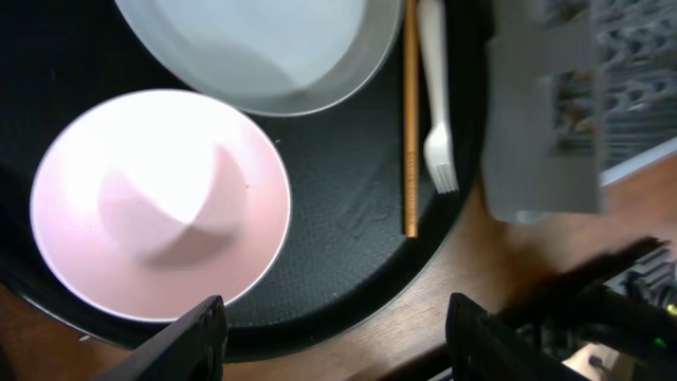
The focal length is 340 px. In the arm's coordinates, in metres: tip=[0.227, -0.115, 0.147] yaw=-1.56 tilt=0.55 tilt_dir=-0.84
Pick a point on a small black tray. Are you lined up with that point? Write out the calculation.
Small black tray: at (76, 62)
Spot straight below the gripper: (246, 221)
Error right in the image ~ -0.089 m
Error up in the image ~ 0.093 m
Image right, in the arm's axes = (cos(yaw), sin(yaw)) = (cos(-1.56), sin(-1.56)) = (0.011, -1.000)
Image up, in the arm's axes = (-sin(yaw), cos(yaw)) = (1.000, 0.011)
Move = error right * image right + error up * image up = -0.089 * (0.011, -1.000) + 0.093 * (1.000, 0.011) = (0.092, 0.090) m
Target = tip + move = (0.227, -0.115) + (0.092, 0.090) = (0.319, -0.025) m
Distance to move = sqrt(0.092**2 + 0.090**2) = 0.129 m
Lined up (within 0.02 m)? 0.129 >= 0.02, so no
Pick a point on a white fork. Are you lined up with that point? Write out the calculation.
White fork: at (438, 146)
Spot straight below the gripper: (246, 221)
Error right in the image ~ 0.165 m
Error up in the image ~ 0.052 m
Image right, in the arm's axes = (cos(yaw), sin(yaw)) = (cos(-1.56), sin(-1.56)) = (0.011, -1.000)
Image up, in the arm's axes = (-sin(yaw), cos(yaw)) = (1.000, 0.011)
Move = error right * image right + error up * image up = 0.165 * (0.011, -1.000) + 0.052 * (1.000, 0.011) = (0.054, -0.164) m
Target = tip + move = (0.227, -0.115) + (0.054, -0.164) = (0.281, -0.279) m
Distance to move = sqrt(0.054**2 + (-0.164)**2) = 0.173 m
Lined up (within 0.02 m)? 0.173 >= 0.02, so no
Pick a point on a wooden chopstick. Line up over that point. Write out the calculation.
Wooden chopstick: at (409, 15)
Spot straight below the gripper: (246, 221)
Error right in the image ~ 0.132 m
Error up in the image ~ 0.155 m
Image right, in the arm's axes = (cos(yaw), sin(yaw)) = (cos(-1.56), sin(-1.56)) = (0.011, -1.000)
Image up, in the arm's axes = (-sin(yaw), cos(yaw)) = (1.000, 0.011)
Move = error right * image right + error up * image up = 0.132 * (0.011, -1.000) + 0.155 * (1.000, 0.011) = (0.156, -0.130) m
Target = tip + move = (0.227, -0.115) + (0.156, -0.130) = (0.383, -0.245) m
Distance to move = sqrt(0.156**2 + (-0.130)**2) = 0.203 m
Lined up already (within 0.02 m)? 0.203 >= 0.02, so no
